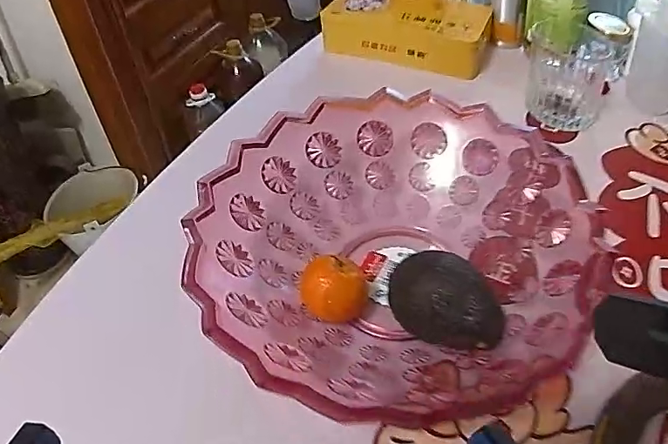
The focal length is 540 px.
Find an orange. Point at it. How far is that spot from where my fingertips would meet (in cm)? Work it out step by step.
Where the fingertips would meet: pixel (255, 425), depth ≈ 13.1 cm
Orange: pixel (330, 286), depth ≈ 33.4 cm
Ahead = object depth - fingertip depth = 33.4 - 13.1 = 20.3 cm
Right of the fingertips ≈ 4.6 cm
Down from the fingertips ≈ -3.4 cm
Total distance = sqrt(ahead^2 + right^2 + down^2) = sqrt(20.3^2 + 4.6^2 + (-3.4)^2) = 21.1 cm
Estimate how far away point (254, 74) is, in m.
1.529
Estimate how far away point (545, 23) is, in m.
0.466
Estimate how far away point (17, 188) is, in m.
1.265
